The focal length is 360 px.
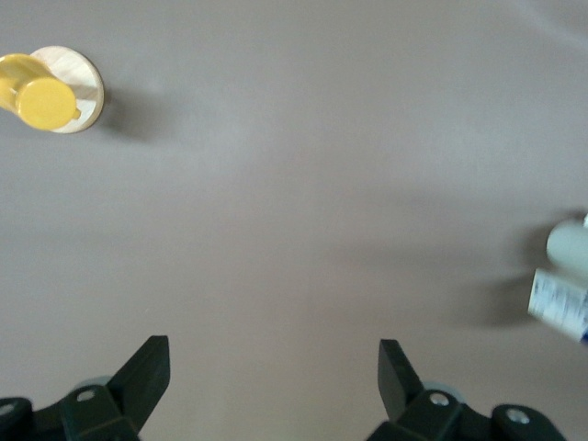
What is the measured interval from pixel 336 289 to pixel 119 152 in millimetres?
427

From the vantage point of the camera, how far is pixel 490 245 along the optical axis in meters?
0.60

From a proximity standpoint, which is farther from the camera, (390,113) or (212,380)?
(212,380)

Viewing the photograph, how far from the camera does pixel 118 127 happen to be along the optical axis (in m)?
0.57

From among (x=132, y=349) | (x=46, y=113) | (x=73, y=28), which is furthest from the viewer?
(x=132, y=349)

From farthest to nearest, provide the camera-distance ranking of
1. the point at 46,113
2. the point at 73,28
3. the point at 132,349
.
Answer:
the point at 132,349 → the point at 73,28 → the point at 46,113

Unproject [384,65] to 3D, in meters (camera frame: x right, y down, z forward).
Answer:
(0.136, -0.247, 0.551)

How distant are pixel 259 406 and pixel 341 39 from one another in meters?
0.65

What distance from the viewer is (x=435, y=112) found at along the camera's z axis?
1.844 ft

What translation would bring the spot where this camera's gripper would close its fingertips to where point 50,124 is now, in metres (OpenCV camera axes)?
(-0.294, -0.186, 0.272)

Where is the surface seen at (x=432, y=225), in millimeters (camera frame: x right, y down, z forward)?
(226, 2, 594)

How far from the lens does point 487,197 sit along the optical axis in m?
0.58

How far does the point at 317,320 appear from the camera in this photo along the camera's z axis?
625 millimetres

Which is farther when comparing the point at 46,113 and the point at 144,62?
the point at 144,62

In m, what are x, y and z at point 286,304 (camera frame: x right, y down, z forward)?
(-0.019, 0.139, 0.621)

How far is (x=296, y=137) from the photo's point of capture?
1.874ft

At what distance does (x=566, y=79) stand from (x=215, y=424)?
0.84 meters

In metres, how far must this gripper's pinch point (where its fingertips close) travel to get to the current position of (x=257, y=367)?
0.52

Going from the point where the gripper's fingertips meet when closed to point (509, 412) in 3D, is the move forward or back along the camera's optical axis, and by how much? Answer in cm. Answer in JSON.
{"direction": "back", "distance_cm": 6.7}

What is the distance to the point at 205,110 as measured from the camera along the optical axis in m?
0.57

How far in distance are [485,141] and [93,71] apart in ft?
2.06

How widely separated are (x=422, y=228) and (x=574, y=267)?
0.23 meters

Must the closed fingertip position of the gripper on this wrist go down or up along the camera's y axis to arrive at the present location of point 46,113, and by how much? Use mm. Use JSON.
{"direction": "up", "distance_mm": 197}

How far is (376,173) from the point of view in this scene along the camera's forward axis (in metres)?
0.58

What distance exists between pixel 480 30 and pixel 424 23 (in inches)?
3.42

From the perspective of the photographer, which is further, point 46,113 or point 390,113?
point 390,113

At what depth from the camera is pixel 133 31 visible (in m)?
0.55
